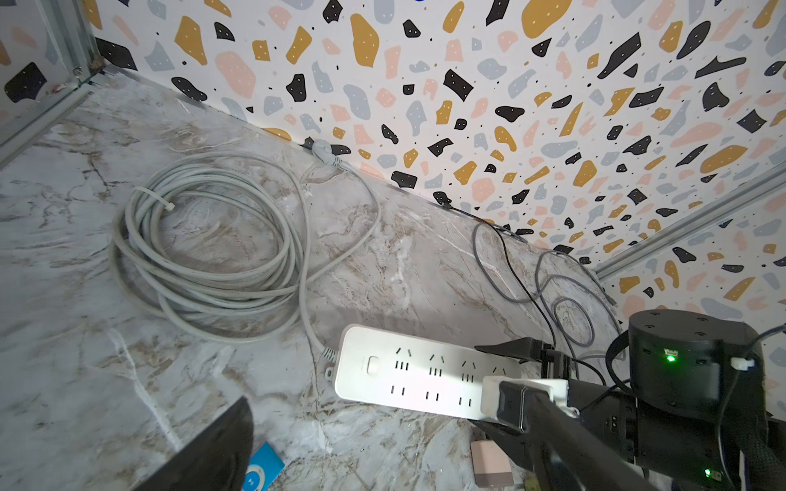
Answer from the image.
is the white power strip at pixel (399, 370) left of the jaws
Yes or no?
no
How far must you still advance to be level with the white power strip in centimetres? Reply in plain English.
Approx. 14.1 centimeters.
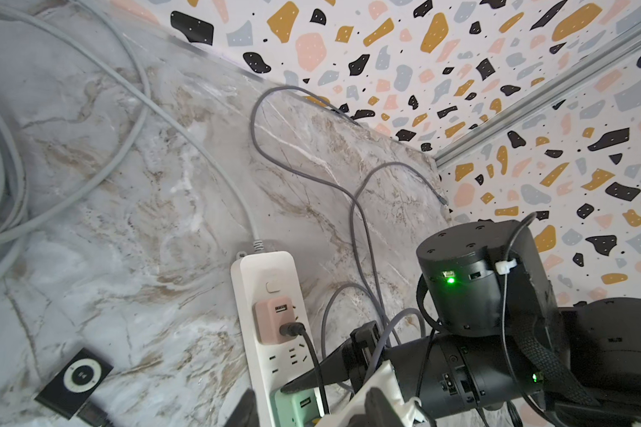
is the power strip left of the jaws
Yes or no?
yes
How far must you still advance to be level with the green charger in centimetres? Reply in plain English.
Approx. 10.1 centimeters.
